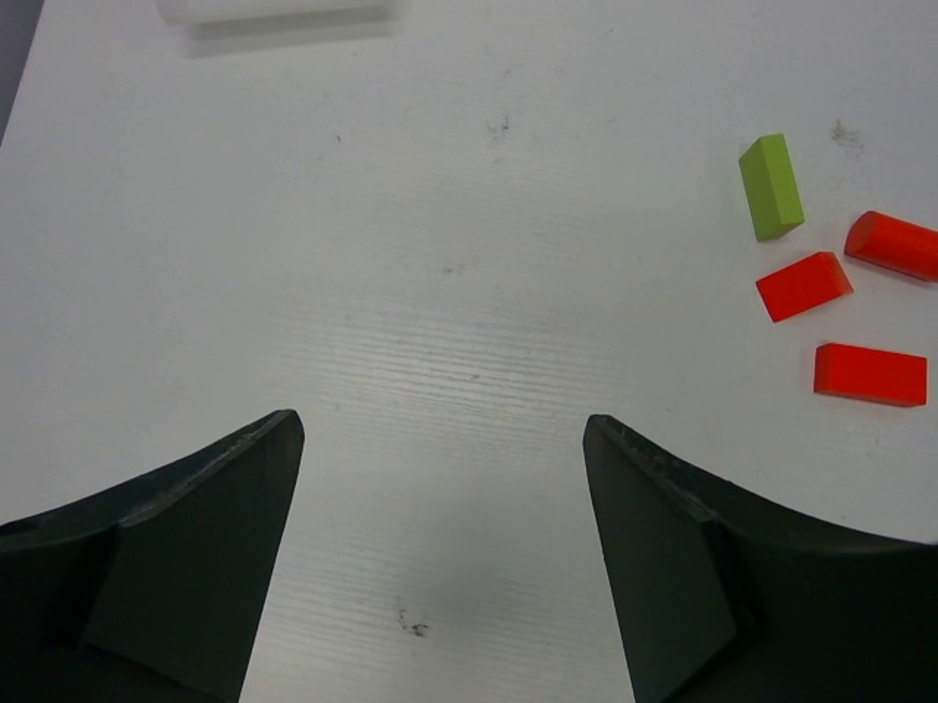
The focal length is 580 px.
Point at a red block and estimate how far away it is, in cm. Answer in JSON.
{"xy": [847, 372], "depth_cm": 28.8}
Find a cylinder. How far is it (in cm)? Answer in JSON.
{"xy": [897, 245], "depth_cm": 28.9}
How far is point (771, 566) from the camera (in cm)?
6.0
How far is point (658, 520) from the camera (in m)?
0.10
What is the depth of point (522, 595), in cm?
28.6
